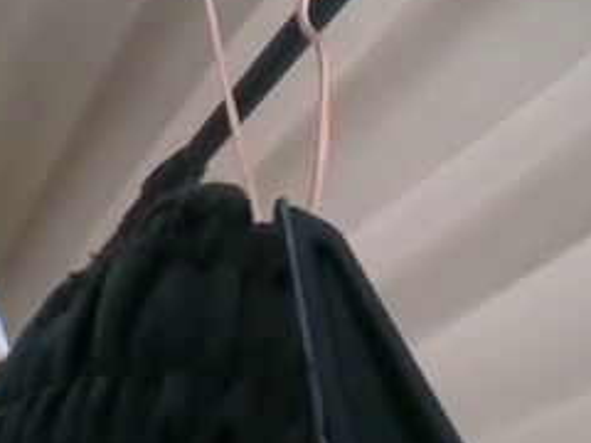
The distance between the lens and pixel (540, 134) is 76.5 centimetres.
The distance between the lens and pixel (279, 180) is 88.2 centimetres.
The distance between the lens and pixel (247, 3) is 76.8 centimetres.
